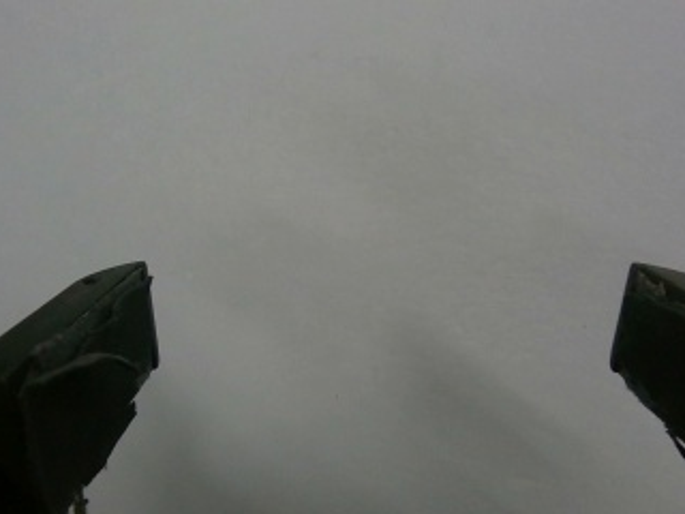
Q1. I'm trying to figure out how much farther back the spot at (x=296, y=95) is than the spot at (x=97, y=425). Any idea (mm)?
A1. about 128 mm

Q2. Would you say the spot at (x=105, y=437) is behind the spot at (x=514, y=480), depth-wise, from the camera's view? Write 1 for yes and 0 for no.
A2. 0

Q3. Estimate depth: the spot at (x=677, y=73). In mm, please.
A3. about 184 mm

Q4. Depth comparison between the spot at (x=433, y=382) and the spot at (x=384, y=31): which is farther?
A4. the spot at (x=384, y=31)

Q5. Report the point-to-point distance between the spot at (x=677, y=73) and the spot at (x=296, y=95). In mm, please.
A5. about 152 mm

